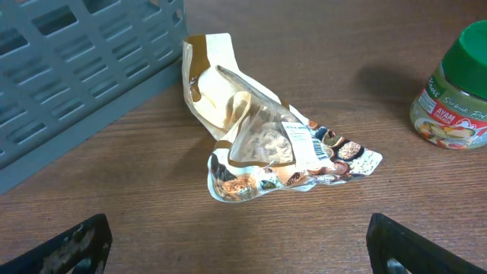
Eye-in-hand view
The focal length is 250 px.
> What left/right and up/down correction puts the jar dead ahead of the jaws? Report lengths in millimeters. Roughly is fine.
163 right / 11 up
> If I'm looking through this camera, how far away is the snack pouch? Report lengths in millimeters. Roughly is fine. Number only.
174
> State the lateral offset of the snack pouch with respect to the gripper tips. Report lengths in millimeters. Roughly is fine.
25 right
> Along the gripper's forward direction, how far do the fingertips have left to the jar? Report lengths in millimeters. Roughly is fine. Number only.
113
